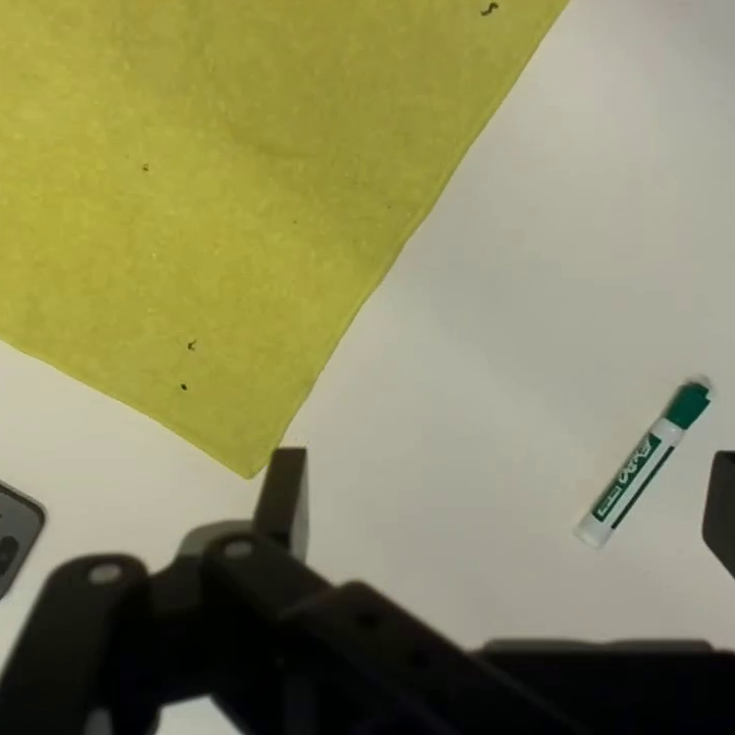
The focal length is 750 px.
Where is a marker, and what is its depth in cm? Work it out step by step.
Pixel: (641, 463)
Edges: (586, 541), (703, 383)
Apparent span = sqrt((703 - 586)**2 + (541 - 383)**2) = 197 px
Real span ~ 12.3 cm
Distance from the camera = focal length * real span / apparent span = 750 * 12.3 / 197 = 46.8 cm
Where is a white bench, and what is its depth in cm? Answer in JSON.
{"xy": [469, 388], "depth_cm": 47.0}
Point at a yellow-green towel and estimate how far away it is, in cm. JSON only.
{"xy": [172, 203], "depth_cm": 44.9}
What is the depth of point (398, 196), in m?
0.444
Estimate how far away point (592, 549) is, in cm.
49.0
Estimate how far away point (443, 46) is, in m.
0.424
